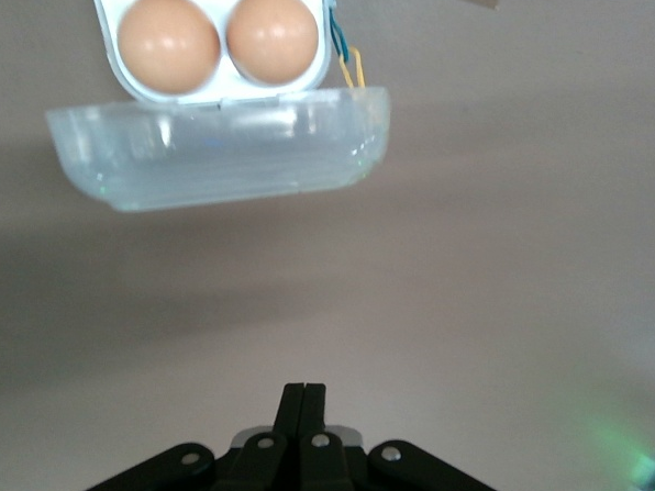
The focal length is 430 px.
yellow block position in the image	yellow block not found
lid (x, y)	(220, 160)
